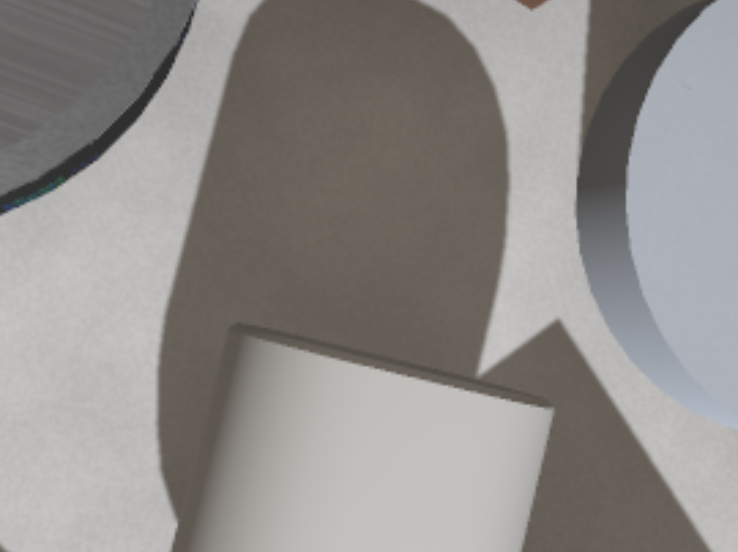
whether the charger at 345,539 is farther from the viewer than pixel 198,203 no
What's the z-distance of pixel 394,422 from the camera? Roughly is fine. 6 inches
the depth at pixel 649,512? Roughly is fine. 7 inches
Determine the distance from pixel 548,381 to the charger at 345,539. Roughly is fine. 2 inches
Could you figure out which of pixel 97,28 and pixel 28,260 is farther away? pixel 28,260
